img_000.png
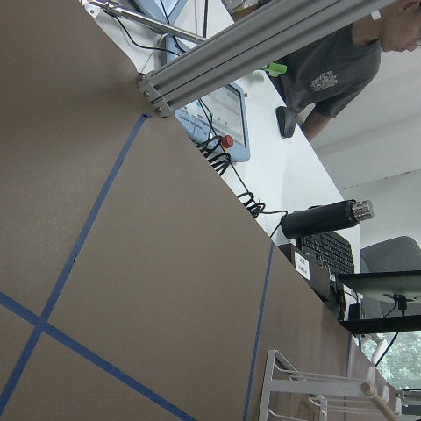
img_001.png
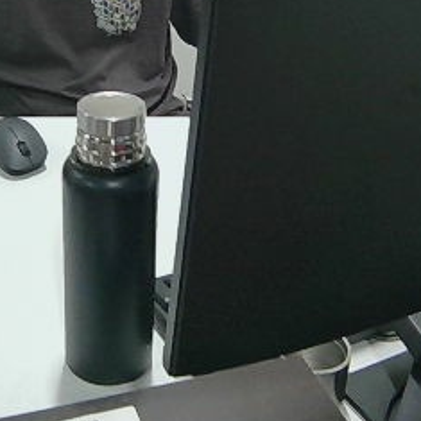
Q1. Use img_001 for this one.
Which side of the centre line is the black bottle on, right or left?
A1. Left

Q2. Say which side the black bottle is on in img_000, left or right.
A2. Right

